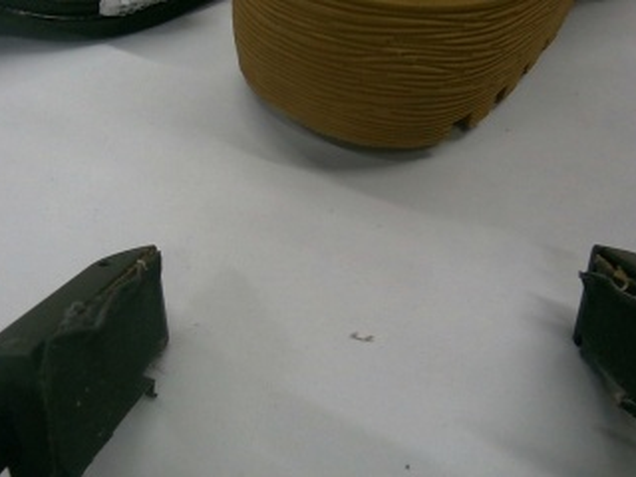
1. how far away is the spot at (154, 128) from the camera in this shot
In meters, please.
0.138 m
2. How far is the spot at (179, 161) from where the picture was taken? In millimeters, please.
130 mm
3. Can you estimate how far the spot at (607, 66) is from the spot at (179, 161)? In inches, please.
5.9 in
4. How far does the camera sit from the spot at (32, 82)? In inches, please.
6.0 in
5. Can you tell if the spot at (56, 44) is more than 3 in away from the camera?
yes
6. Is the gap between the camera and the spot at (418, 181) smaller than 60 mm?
no
